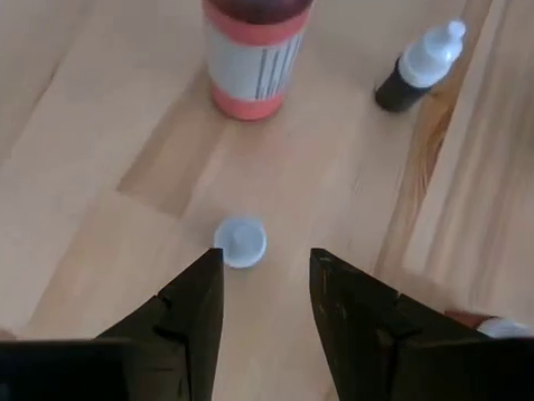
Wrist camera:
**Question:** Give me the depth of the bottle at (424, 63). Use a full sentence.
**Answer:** The bottle at (424, 63) has a depth from the camera of 5.2 inches.

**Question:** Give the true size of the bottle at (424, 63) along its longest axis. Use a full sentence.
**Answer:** Measured end to end, the bottle at (424, 63) is approximately 1.8 inches.

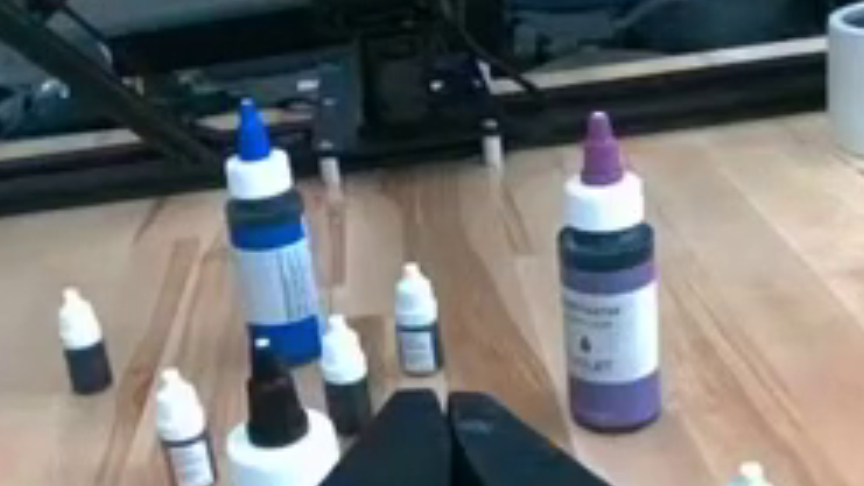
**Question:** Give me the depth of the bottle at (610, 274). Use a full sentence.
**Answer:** The bottle at (610, 274) has a depth from the camera of 15.9 inches.

